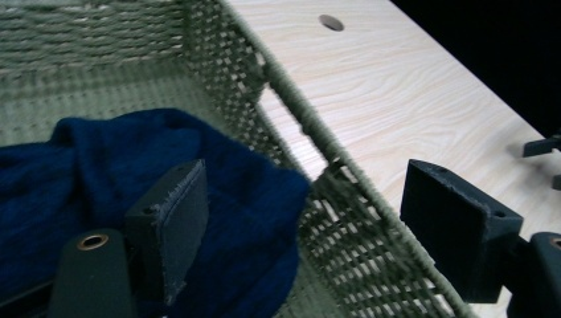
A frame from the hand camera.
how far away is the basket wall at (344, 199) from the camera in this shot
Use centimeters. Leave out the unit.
18.2
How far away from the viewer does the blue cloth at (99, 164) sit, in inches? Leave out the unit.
7.4
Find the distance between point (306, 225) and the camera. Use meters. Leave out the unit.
0.233
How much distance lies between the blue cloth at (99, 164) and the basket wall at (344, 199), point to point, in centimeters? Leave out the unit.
16.1
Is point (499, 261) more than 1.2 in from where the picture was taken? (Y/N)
Y
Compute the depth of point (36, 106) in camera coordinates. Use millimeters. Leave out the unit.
250
